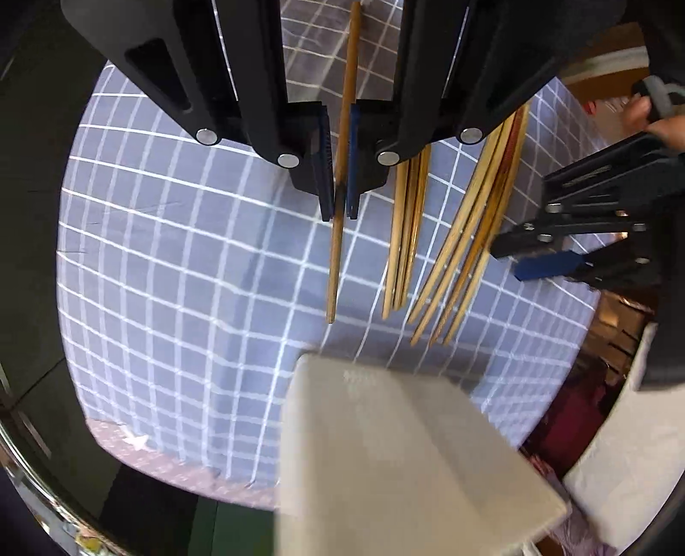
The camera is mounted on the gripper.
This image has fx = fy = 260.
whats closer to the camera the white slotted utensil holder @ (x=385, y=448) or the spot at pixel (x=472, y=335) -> Looks like the white slotted utensil holder @ (x=385, y=448).
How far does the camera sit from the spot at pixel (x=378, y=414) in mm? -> Estimated at 125 mm.
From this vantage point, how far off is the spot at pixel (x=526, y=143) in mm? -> Somewhere near 160 mm.
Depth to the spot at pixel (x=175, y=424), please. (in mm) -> About 170 mm.
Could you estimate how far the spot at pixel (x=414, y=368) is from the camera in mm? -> Somewhere near 188 mm.
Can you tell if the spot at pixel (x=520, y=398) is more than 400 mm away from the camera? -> no
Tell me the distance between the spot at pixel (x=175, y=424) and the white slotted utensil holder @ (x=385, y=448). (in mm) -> Roughly 191 mm in a straight line.
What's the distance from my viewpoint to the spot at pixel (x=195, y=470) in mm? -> That's 187 mm.
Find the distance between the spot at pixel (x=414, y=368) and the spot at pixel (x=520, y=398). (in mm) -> About 174 mm.
